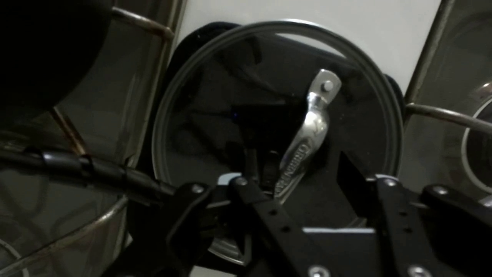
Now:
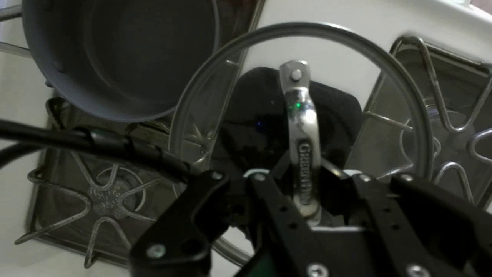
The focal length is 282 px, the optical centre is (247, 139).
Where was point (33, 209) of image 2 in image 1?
out of view
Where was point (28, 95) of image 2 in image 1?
out of view
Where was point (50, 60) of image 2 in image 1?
out of view
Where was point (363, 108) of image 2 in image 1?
[401, 99]
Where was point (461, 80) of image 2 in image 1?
out of view
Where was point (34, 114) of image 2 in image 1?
out of view
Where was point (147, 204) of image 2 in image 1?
out of view
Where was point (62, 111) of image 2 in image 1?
out of view
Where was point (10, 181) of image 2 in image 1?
out of view
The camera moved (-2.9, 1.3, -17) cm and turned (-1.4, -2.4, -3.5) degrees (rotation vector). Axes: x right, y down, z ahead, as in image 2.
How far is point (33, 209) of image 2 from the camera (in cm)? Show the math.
Same point in image 1: out of view, so can't triangulate
Depth ≈ 39.9 cm
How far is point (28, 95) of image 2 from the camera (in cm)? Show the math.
Same point in image 1: out of view, so can't triangulate
Depth ≈ 36.6 cm
